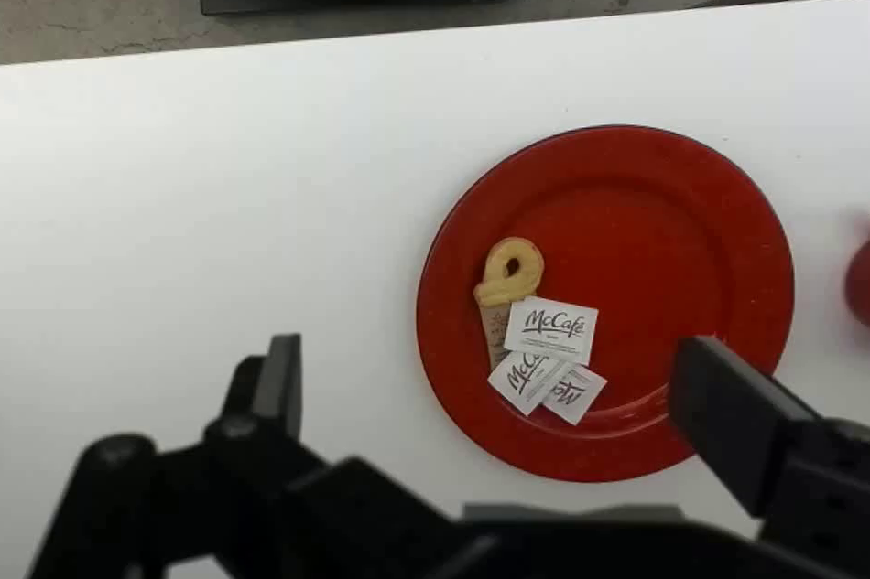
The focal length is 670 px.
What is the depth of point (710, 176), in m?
0.46
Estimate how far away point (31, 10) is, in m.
1.40
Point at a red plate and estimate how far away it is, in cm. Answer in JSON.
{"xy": [646, 219], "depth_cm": 47.7}
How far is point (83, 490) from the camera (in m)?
0.10
